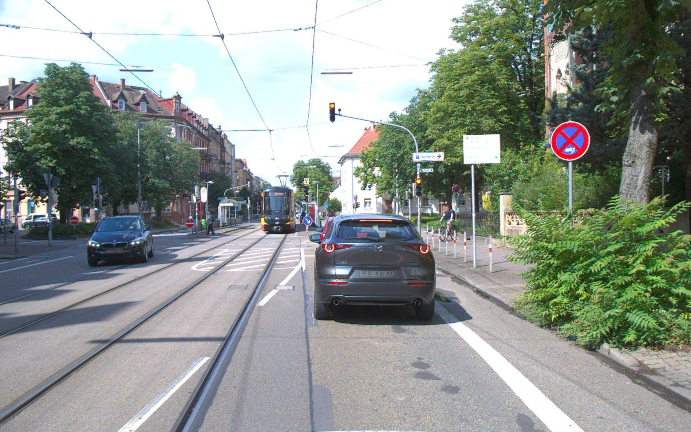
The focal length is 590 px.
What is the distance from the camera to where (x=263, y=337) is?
7383 millimetres

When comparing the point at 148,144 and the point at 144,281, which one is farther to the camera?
the point at 148,144

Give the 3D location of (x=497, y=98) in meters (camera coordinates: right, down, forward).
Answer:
(10.09, -7.44, 38.85)

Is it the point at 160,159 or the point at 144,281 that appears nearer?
the point at 144,281

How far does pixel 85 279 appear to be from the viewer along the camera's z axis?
14.6 m

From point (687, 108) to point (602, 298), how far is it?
672 centimetres

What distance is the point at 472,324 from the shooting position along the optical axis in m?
8.64

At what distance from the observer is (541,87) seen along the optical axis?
37554mm

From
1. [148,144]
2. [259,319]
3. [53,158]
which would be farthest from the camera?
[148,144]

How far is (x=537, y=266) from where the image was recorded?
8473 millimetres

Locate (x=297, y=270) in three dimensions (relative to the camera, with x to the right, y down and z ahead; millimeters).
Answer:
(-1312, 1424, 16268)

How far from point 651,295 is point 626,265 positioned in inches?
23.0

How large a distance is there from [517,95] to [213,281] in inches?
1132

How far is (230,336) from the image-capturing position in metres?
7.45

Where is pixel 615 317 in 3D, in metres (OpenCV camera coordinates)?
(3.19, 1.14, 6.92)

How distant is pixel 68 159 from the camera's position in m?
46.8

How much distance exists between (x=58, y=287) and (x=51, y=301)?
257cm

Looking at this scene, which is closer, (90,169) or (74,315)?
(74,315)

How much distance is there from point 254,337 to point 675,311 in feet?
16.8

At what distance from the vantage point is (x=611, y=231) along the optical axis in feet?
27.0

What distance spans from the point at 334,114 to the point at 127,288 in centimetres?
1691

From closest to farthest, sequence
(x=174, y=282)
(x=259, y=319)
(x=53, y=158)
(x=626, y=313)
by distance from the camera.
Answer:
(x=626, y=313) → (x=259, y=319) → (x=174, y=282) → (x=53, y=158)

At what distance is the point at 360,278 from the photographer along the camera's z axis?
8124mm
